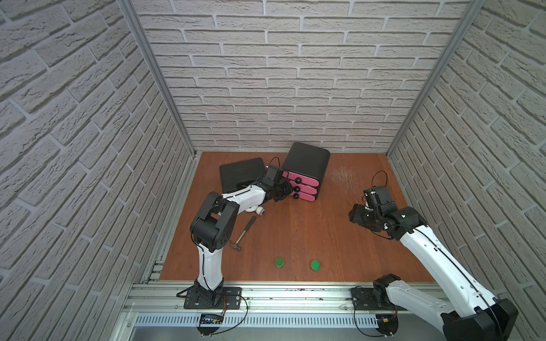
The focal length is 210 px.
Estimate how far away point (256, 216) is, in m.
0.96
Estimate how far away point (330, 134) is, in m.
1.17
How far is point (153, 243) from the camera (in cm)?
90.7
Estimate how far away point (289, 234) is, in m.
0.92
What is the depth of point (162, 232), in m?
0.97
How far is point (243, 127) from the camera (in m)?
1.14
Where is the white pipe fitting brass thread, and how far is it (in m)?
(260, 210), 0.948 m
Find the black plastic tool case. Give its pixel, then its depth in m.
(237, 172), 1.070 m
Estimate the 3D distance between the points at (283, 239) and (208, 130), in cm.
71.7
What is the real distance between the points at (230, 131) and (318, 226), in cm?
69.5
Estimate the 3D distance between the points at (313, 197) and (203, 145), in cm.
72.7
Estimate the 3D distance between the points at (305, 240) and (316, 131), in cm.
59.3
